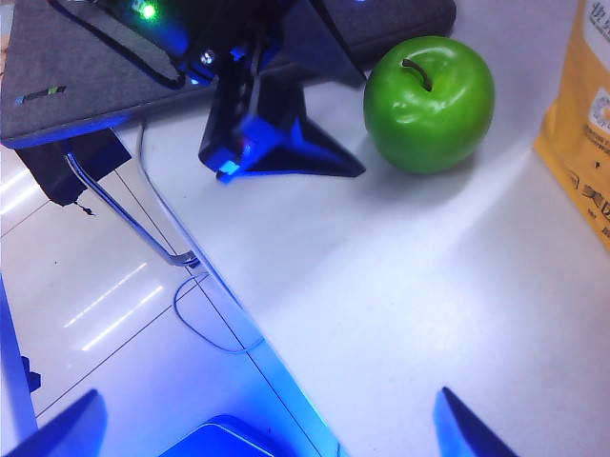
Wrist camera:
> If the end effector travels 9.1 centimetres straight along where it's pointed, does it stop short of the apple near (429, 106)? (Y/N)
Y
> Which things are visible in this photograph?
A black robotic gripper, a green apple, an orange-yellow package with white labels, a white table, a dark padded surface and a cable are visible.
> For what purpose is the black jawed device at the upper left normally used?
Gripping and picking up objects
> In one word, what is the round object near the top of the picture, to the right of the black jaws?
Apple
